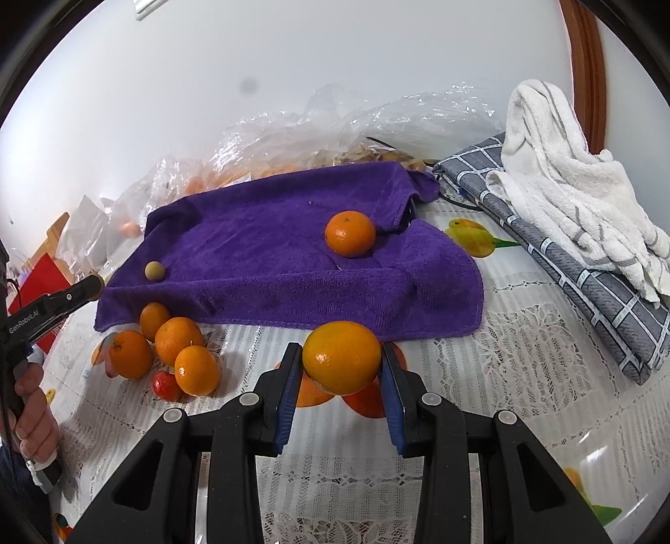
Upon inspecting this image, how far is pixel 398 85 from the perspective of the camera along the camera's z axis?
31.0 cm

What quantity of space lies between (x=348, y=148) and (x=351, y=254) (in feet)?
0.64

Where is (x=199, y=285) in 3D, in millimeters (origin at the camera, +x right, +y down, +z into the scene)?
(-104, 0, 171)

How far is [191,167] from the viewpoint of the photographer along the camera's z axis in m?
0.37

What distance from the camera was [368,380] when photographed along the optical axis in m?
0.10

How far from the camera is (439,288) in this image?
142 mm

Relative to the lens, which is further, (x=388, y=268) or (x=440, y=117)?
(x=440, y=117)

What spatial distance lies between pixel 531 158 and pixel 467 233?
0.14 m

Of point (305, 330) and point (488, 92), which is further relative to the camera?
point (488, 92)

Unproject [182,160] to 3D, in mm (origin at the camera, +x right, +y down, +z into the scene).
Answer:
(-289, -228, 370)

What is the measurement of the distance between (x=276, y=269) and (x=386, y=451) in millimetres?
168

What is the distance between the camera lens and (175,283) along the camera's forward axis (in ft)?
0.59

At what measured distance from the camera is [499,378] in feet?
0.40

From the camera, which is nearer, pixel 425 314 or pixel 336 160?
pixel 425 314

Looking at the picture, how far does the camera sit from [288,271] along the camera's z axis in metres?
0.22

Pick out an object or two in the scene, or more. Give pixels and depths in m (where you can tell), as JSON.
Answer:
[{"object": "lace tablecloth", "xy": [523, 376]}, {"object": "lone mandarin", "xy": [350, 233], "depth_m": 0.198}, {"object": "grey checked cloth", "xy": [601, 294]}]

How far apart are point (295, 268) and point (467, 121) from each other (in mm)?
281

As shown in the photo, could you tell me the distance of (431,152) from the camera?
0.32 m
